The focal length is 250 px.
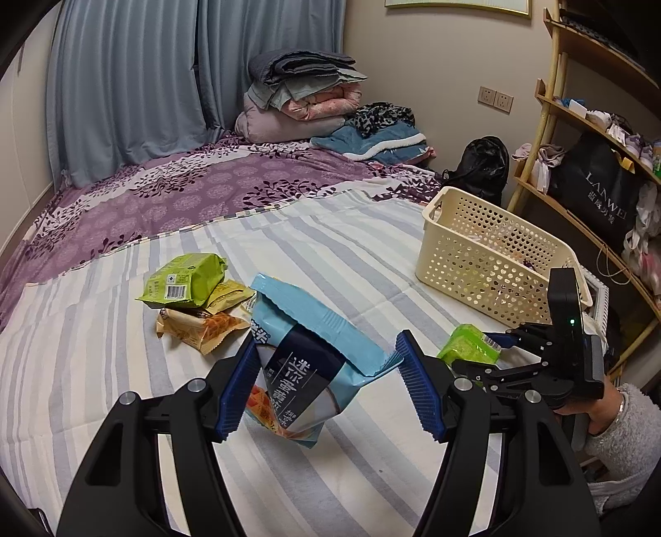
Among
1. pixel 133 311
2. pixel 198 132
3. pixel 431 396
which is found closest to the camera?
pixel 431 396

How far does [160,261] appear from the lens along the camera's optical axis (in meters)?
0.449

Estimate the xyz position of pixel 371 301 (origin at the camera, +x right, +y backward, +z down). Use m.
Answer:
(0.057, -0.329, 0.040)

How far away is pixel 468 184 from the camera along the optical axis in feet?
2.761

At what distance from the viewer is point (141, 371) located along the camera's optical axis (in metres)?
0.217

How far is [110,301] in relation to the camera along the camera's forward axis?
304mm

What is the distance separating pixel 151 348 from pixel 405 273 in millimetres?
369

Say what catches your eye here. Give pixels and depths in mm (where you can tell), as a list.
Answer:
- cream perforated basket (475, 256): 281 mm
- light blue snack bag (314, 343): 99 mm
- wooden shelf (577, 119)

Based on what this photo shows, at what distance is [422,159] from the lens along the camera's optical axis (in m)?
1.167

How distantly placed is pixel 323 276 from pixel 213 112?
1276mm

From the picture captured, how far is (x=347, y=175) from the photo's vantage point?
0.930m

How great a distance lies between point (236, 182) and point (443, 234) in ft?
2.440

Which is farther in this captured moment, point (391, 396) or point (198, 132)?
point (198, 132)

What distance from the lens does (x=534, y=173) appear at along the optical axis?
569mm

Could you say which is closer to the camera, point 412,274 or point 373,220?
point 412,274

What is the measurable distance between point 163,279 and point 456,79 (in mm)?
1372

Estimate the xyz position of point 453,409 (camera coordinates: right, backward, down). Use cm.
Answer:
(3.9, -6.3, 4.3)

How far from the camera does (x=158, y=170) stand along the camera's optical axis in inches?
34.85
